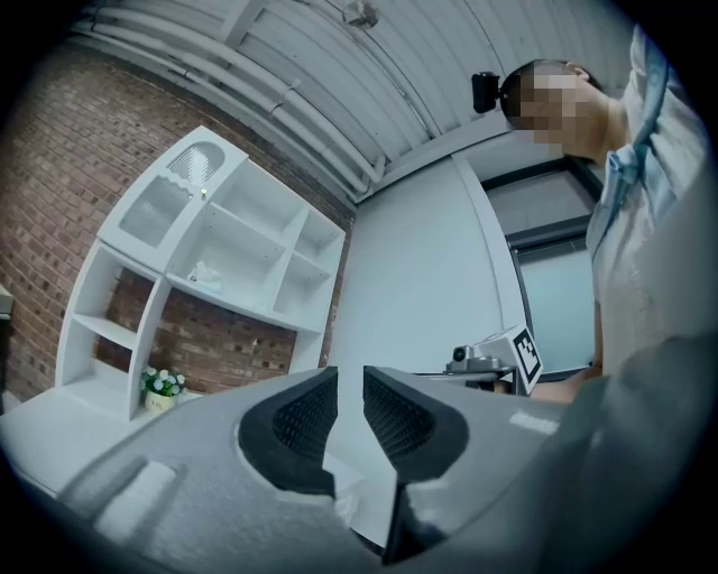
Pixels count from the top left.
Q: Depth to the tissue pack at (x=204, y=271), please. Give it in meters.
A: 0.513
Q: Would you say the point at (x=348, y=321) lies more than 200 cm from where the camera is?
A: no
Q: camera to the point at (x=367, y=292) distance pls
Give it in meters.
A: 1.197
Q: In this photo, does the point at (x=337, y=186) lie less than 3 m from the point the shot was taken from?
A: yes
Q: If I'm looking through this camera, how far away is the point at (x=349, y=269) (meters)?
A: 1.443
